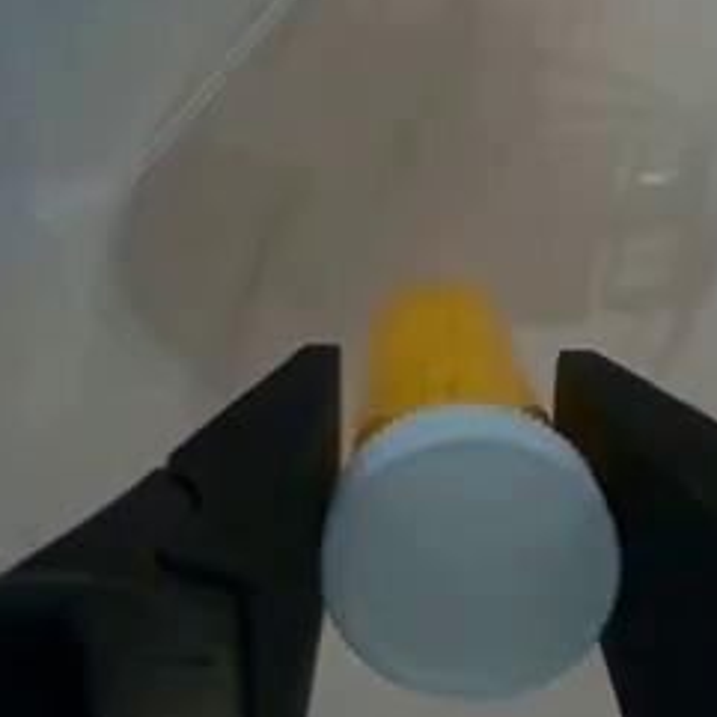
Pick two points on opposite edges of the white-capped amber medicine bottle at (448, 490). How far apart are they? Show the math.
Real size ≈ 2.4 cm
Endpoints: (342, 467), (615, 528)
Size in pixels = √((615 − 342)² + (528 − 467)²) = 280 px
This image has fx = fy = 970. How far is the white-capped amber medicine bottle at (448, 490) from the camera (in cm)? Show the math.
Depth = focal length × real size / size in pixels = 970 × 2.4 / 280 = 8.3 cm
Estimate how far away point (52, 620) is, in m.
0.036
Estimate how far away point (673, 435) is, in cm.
8.2
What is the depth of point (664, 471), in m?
0.076
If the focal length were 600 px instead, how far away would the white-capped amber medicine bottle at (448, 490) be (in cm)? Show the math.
Depth = focal length × real size / size in pixels = 600 × 2.4 / 280 = 5.1 cm
